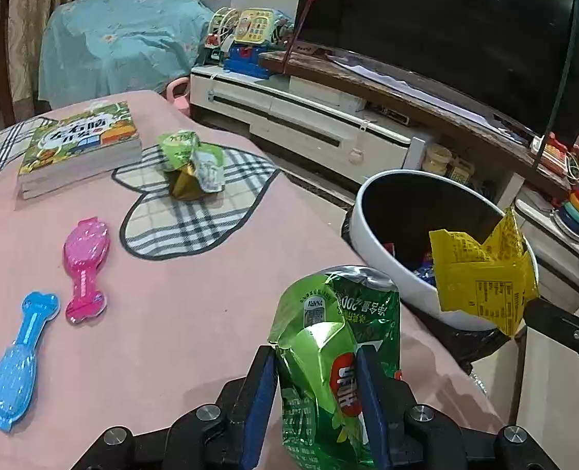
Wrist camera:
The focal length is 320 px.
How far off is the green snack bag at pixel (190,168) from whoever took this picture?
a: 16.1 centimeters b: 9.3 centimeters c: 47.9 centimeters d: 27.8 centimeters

d: 27.8 centimeters

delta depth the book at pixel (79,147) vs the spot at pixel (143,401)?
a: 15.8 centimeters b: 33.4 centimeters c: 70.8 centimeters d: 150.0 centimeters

a: 15.8 centimeters

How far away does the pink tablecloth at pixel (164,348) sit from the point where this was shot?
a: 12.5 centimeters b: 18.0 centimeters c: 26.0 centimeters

b: 18.0 centimeters

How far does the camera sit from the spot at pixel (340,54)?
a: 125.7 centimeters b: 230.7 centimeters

a: 125.7 centimeters

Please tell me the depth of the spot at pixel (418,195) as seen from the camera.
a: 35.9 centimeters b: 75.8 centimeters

a: 35.9 centimeters

